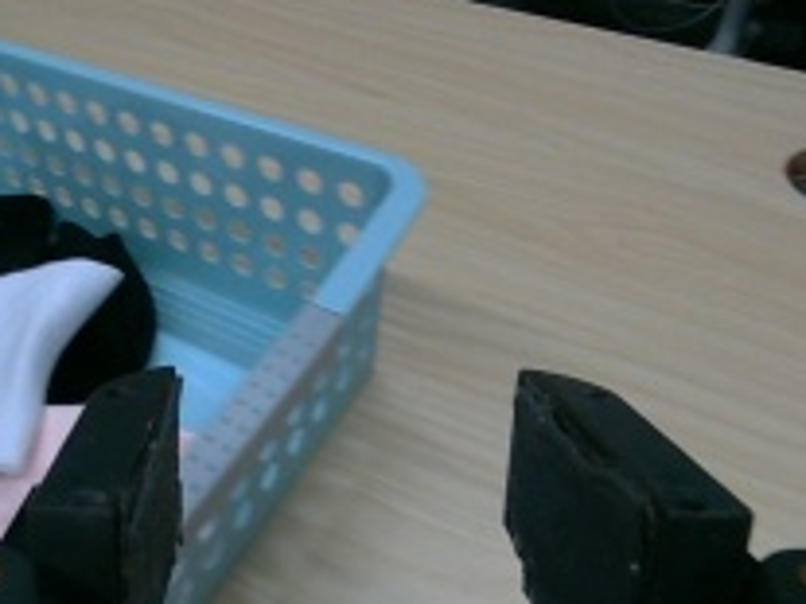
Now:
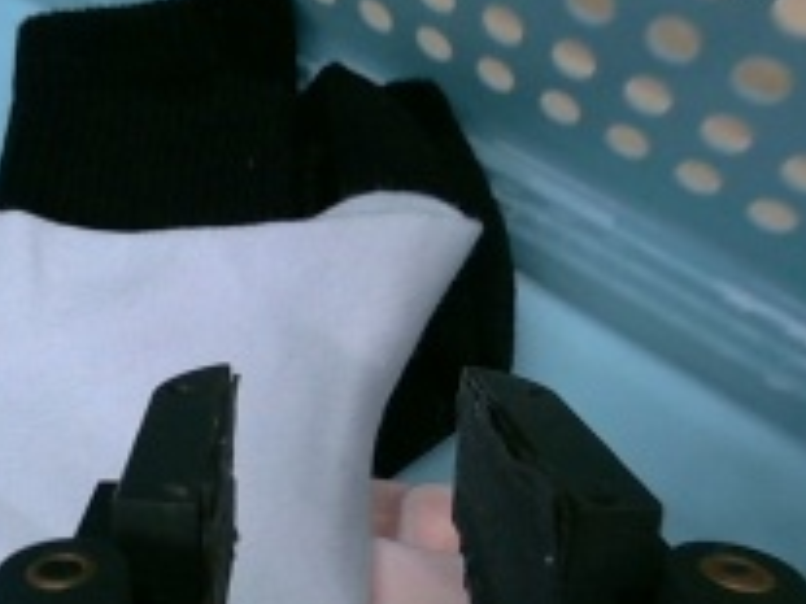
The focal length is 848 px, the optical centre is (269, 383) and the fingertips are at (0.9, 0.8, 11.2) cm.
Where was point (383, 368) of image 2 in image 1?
[56, 338]
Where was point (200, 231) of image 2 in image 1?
out of view
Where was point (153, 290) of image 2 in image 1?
out of view
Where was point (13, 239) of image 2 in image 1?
out of view
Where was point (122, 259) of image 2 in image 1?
out of view
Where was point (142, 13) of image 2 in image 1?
out of view
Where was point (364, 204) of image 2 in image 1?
[62, 265]
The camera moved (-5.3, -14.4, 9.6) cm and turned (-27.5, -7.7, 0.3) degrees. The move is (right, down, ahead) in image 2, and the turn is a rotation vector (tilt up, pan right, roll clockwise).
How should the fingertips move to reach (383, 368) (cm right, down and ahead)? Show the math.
Match in image 1: (56, 338)
Lens distortion: small
With the camera's turn undone = (56, 338) rotated by (27.5, 7.7, -0.3) degrees = (151, -109)
Parallax in y = -109 − 368 = -477 px
Pixels from centre = -109 − 383 = -492 px
Depth = (focal length × move down − pixels from centre × move ahead) / parallax = (848 × (-14.4) − (-492) × 9.6) / (-477) = (-12211.2 − (-4723.2)) / (-477) = -7488 / (-477) = 15.7 cm
Right of the camera = (x − centre x) × depth / focal length = (383 − 269) × 15.7 / 848 = 2.1 cm
Down from the camera = (y − centre y) × depth / focal length = (368 − 383) × 15.7 / 848 = -0.3 cm
Offset = (right, down, depth) − fingertips = (2.1, -0.3, 15.7) − (0.9, 0.8, 11.2) = (1.2, -1.1, 4.5) cm
Between the fingers? no
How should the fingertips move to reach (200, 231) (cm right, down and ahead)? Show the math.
Match in image 1: out of view, so can't triangulate
Depth ≈ 16.5 cm
Right of the camera = (x − centre x) × depth / focal length = (200 − 269) × 16.5 / 848 = -1.3 cm
Down from the camera = (y − centre y) × depth / focal length = (231 − 383) × 16.5 / 848 = -3.0 cm
Offset = (right, down, depth) − fingertips = (-1.3, -3.0, 16.5) − (0.9, 0.8, 11.2) = (-2.2, -3.8, 5.3) cm
Between the fingers? no
